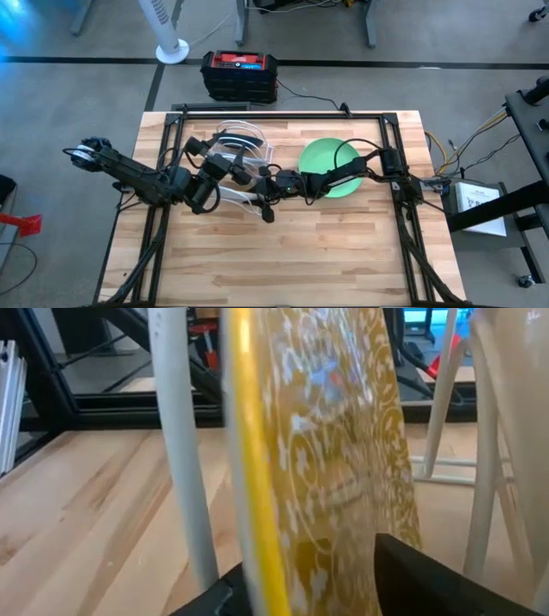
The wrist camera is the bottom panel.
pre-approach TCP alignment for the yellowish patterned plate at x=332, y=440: left 4 mm, up 33 mm
